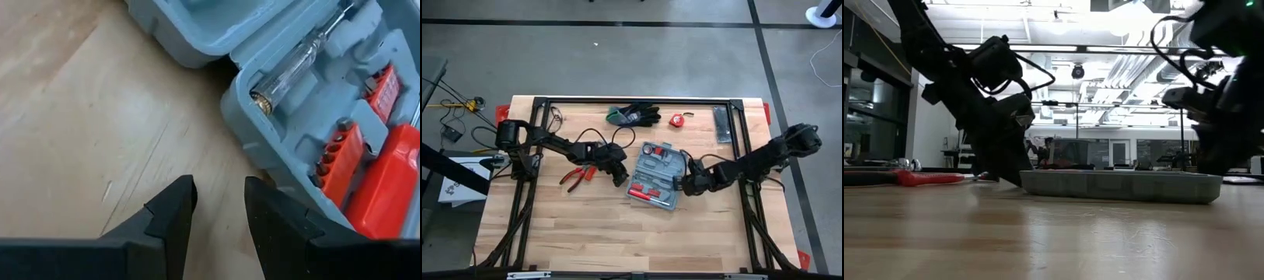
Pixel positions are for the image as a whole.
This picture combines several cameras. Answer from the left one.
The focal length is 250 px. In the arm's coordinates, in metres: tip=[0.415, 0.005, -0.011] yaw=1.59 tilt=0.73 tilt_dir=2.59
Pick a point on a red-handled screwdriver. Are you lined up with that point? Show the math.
Red-handled screwdriver: at (390, 187)
Going straight down, the gripper lands at: (217, 186)
Error right in the picture ~ 0.084 m
Error up in the picture ~ 0.000 m
Picture right, in the arm's axes = (cos(yaw), sin(yaw)) = (cos(1.59), sin(1.59)) = (-0.019, 1.000)
Picture up, in the arm's axes = (-sin(yaw), cos(yaw)) = (-1.000, -0.019)
Move = error right * picture right + error up * picture up = 0.084 * (-0.019, 1.000) + 0.000 * (-1.000, -0.019) = (-0.002, 0.084) m
Goal = tip + move = (0.415, 0.005) + (-0.002, 0.084) = (0.413, 0.089) m
Distance to move = sqrt((-0.002)**2 + 0.084**2) = 0.084 m
Lined up (within 0.02 m)? 0.084 >= 0.02, so no
